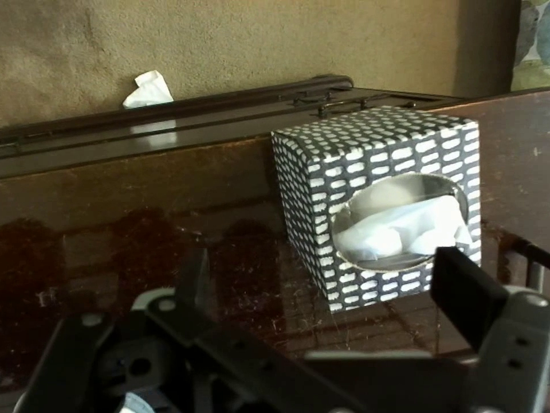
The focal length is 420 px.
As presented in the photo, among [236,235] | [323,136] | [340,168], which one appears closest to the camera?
[340,168]

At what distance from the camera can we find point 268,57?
1.103m

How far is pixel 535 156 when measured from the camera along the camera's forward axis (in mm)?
438

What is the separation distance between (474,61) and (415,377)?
4.174 feet

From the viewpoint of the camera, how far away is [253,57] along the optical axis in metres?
1.098

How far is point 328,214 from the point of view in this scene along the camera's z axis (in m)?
0.277

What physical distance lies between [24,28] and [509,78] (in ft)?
4.188

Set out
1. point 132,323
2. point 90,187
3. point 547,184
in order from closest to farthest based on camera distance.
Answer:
point 132,323 < point 90,187 < point 547,184

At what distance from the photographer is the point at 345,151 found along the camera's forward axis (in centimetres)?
26.6

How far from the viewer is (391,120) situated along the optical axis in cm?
31.6

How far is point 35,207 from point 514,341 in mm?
383

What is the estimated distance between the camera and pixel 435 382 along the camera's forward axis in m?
0.090

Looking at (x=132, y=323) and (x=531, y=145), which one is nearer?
(x=132, y=323)

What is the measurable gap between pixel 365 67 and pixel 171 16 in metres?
0.521

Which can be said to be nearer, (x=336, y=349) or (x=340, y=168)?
(x=340, y=168)

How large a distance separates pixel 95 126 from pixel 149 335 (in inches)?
37.41

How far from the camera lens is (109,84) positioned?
107.2 centimetres

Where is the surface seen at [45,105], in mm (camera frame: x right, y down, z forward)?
(-603, -266, 1064)

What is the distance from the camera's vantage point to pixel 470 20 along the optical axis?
3.758 ft

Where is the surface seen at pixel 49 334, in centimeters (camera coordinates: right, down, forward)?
(-23.1, 13.2, 41.5)

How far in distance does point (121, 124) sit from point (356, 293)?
2.627 feet

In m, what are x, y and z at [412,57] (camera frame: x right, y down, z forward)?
(0.364, -0.398, 1.155)

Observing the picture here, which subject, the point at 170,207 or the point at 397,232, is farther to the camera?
the point at 170,207
